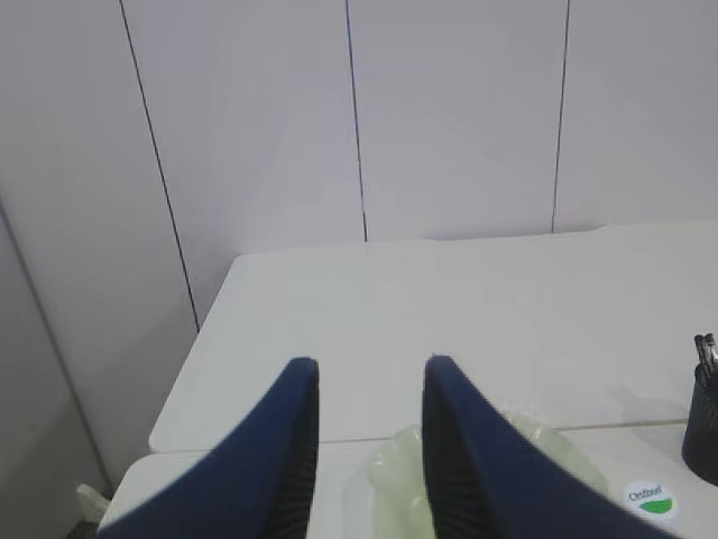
how far away is the bottle cap at [651, 499] from the camera in this shot Answer: 33.9 centimetres
Camera-wise, the plate at [393, 484] or the panelled wall at [359, 112], which is closer? Answer: The plate
Tell me how far it is between the plate at [393, 484] and the panelled wall at [359, 112]. Answer: 73.6 centimetres
the spot at [342, 328] further than 200 centimetres from cam
(yes/no) Answer: No
What is the depth value of the spot at [692, 295]? Answer: 90.8 centimetres
Need depth of the spot at [517, 71] from the camera. Answer: 105.5 centimetres
does the spot at [219, 115] exceed 70 centimetres in distance from the camera
(yes/no) Answer: Yes
How far are the spot at [342, 328] and the bottle cap at [651, 499] from each other? Answer: 59.1 centimetres
